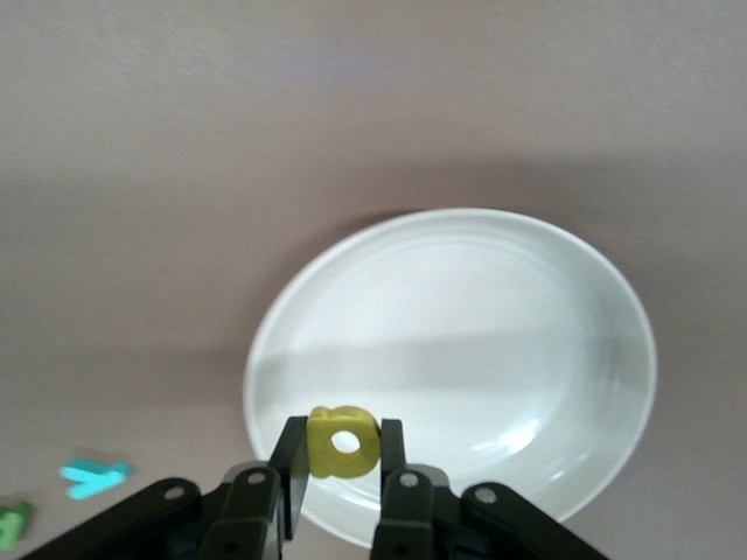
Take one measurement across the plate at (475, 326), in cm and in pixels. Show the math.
Actual size ~ 18.7 cm
Opposite edges: (269, 310), (654, 391)
Apparent size = sqrt((654 - 269)**2 + (391 - 310)**2) = 393 px
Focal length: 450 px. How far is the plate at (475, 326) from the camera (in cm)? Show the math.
Distance from the camera = focal length * actual size / apparent size = 450 * 18.7 / 393 = 21.4 cm
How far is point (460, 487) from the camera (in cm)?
26.0
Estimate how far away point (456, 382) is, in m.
0.24
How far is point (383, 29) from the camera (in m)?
0.18
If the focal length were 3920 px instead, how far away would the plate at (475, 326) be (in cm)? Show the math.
Distance from the camera = focal length * actual size / apparent size = 3920 * 18.7 / 393 = 186.5 cm
